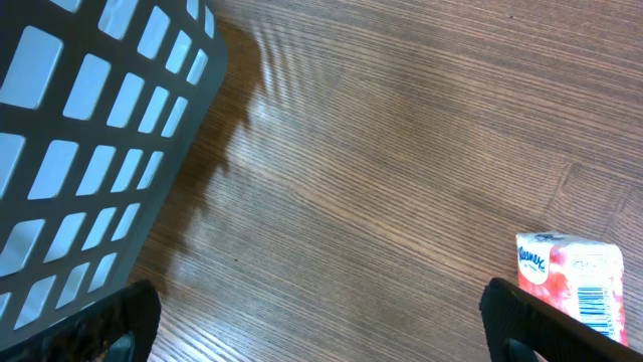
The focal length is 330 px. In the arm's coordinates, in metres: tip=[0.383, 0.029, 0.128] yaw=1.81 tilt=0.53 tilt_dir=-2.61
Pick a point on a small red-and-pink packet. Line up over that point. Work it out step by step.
Small red-and-pink packet: at (570, 265)
Going straight down, the gripper lands at: (353, 239)
Gap right in the picture ≈ 0.112 m
Gap up in the picture ≈ -0.004 m
Picture right, in the arm's axes = (cos(yaw), sin(yaw)) = (cos(1.81), sin(1.81)) = (-0.237, 0.972)
Picture up, in the arm's axes = (-sin(yaw), cos(yaw)) = (-0.972, -0.237)
Move = gap right × picture right + gap up × picture up = 0.112 × (-0.237, 0.972) + (-0.004) × (-0.972, -0.237) = (-0.023, 0.110) m
New position = tip + move = (0.383, 0.029) + (-0.023, 0.110) = (0.360, 0.139) m
Length of the move = √((-0.023)² + 0.110²) = 0.112 m
Lined up already (within 0.02 m)? 0.112 ≥ 0.02, so no
